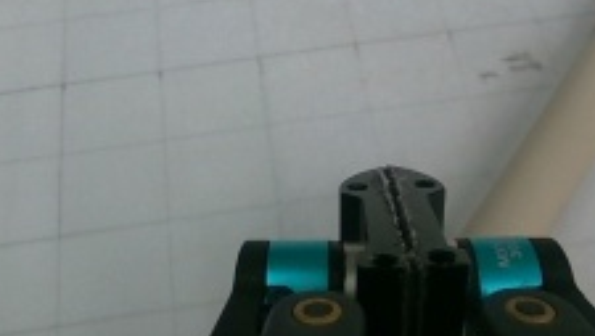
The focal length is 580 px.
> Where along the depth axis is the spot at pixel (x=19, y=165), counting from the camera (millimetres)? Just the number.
130
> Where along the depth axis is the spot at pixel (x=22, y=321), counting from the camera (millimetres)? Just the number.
115
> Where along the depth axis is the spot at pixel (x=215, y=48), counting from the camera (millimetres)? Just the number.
140
